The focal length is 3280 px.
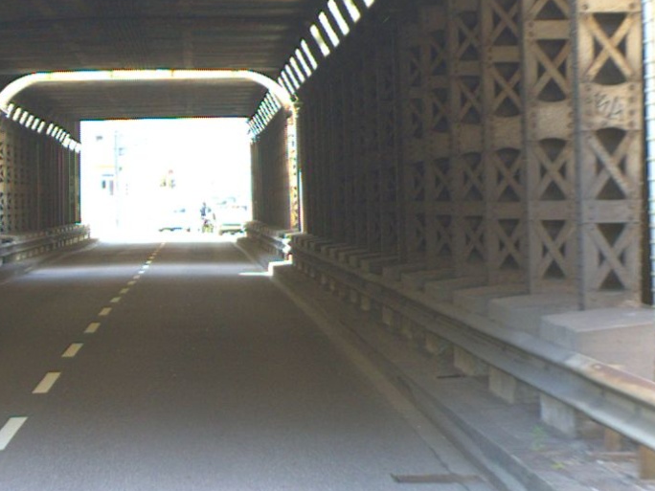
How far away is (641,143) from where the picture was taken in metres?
20.8

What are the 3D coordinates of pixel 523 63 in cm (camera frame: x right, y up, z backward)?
(164, 152, -2758)

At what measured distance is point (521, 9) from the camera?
27.5m

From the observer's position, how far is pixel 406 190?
46.6 m

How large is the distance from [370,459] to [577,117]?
4575mm

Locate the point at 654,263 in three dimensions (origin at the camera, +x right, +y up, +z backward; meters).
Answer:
(2.06, -0.12, -20.77)

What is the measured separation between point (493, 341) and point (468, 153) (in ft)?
30.2

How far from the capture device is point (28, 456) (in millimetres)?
20803

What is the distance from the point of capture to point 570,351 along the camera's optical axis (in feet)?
64.1

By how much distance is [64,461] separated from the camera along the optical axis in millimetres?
20247

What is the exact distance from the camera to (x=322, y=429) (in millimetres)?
23136

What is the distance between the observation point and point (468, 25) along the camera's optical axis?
3441 cm

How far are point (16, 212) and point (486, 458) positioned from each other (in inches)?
2315

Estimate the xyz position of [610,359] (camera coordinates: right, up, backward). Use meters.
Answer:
(1.56, -0.63, -18.17)

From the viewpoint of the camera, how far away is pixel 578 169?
949 inches
